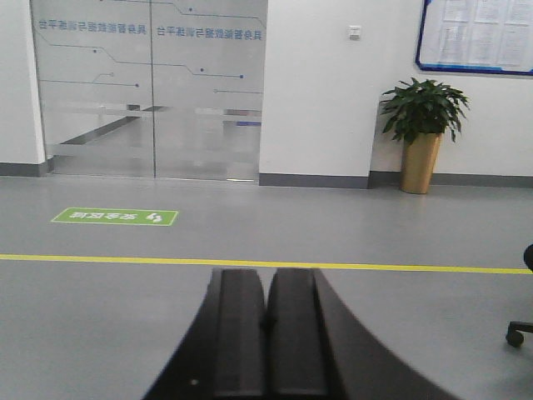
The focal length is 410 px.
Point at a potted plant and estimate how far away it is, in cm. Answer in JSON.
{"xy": [425, 108], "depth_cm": 324.8}
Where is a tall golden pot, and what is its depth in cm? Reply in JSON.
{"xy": [419, 158], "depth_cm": 344.9}
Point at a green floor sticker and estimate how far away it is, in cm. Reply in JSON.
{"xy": [77, 214], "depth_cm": 272.1}
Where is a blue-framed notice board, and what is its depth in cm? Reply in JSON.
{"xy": [481, 37], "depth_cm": 350.1}
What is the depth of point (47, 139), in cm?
347.8
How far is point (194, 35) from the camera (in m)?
3.273
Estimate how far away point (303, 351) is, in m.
0.093
